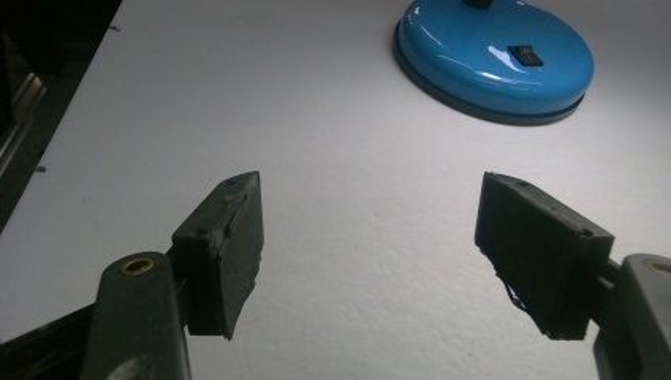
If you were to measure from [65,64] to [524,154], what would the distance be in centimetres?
149.6

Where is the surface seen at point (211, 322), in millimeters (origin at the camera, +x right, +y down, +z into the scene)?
(-25, 26, 68)

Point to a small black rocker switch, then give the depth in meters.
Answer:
[527,54], 0.223 meters

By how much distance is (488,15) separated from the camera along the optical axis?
0.25 m

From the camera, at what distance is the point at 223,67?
222 millimetres

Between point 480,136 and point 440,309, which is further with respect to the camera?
point 480,136

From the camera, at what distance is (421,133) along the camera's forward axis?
206mm

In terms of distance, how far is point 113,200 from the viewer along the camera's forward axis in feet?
0.51

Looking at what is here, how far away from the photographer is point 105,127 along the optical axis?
18.1 cm

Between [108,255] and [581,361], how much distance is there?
0.648 feet

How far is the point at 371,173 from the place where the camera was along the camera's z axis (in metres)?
0.18

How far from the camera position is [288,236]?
0.16 meters

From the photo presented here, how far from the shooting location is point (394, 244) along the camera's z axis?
0.522 ft

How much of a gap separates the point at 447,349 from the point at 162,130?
17.4 centimetres

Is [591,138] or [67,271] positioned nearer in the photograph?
[67,271]

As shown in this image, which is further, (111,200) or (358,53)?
(358,53)

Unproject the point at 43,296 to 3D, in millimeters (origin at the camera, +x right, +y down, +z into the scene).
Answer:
(-110, 40, 129)

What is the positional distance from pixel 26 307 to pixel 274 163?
0.11 m
